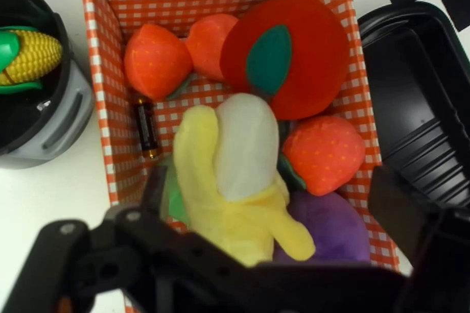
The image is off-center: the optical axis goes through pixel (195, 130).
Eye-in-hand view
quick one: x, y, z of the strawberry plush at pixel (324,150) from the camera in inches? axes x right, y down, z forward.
3.2, 0.5, 9.2
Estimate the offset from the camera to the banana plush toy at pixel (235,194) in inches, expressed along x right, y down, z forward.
0.8, 1.3, 7.8
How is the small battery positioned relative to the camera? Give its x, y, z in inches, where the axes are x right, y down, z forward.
-1.6, -0.8, 11.7
